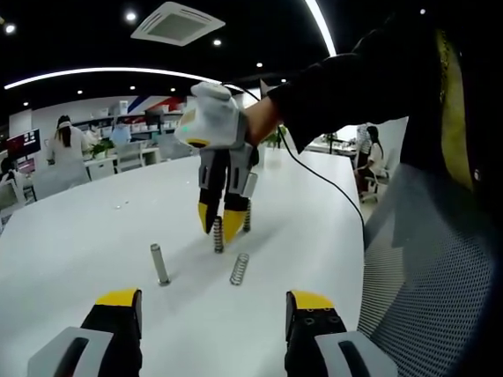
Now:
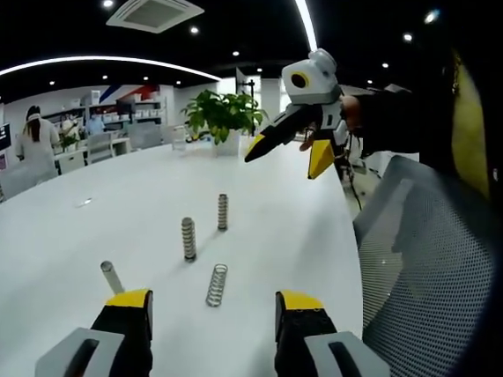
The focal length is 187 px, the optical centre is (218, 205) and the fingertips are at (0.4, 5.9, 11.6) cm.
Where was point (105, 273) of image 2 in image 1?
[153, 252]
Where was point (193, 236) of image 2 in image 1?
[222, 231]
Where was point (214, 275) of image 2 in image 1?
[236, 265]
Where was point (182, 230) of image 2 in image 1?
[214, 226]
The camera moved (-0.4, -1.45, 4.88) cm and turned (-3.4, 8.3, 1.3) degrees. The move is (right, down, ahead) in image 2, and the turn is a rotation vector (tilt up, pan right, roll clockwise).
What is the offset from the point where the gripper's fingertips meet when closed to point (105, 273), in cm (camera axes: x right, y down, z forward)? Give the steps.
In image 1: (153, 252)
Lens distortion: too large to triangulate
Estimated depth ≈ 13.2 cm
Right of the camera ≈ -9.8 cm
Down from the camera ≈ 5.8 cm
From the fingertips = (right, down, depth) - fingertips = (-9.8, 5.8, 13.2) - (0.4, 5.9, 11.6) = (-10.2, -0.1, 1.6) cm
Would the fingertips close on that exact spot? no
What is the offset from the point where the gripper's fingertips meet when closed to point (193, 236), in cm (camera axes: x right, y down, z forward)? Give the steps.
In image 1: (222, 231)
Lens distortion: small
With the camera's turn undone = (222, 231) rotated by (3.4, -8.3, -1.3) degrees = (195, 220)
Disparity in y = 220 - 236 = -16 px
Pixels from centre = 220 - 205 = 15 px
Depth = (focal length * move down - pixels from centre * move ahead) / disparity = (187 * (-1.45) - 15 * 4.88) / (-16) = (-271.15 - 73.2) / (-16) = -344.35 / (-16) = 21.5 cm
Right of the camera = (x - centre x) * depth / focal length = (193 - 218) * 21.5 / 187 = -2.9 cm
Down from the camera = (y - centre y) * depth / focal length = (236 - 205) * 21.5 / 187 = 3.6 cm
From the fingertips = (right, down, depth) - fingertips = (-2.9, 3.6, 21.5) - (0.4, 5.9, 11.6) = (-3.3, -2.3, 9.9) cm
Would the fingertips close on that exact spot? no
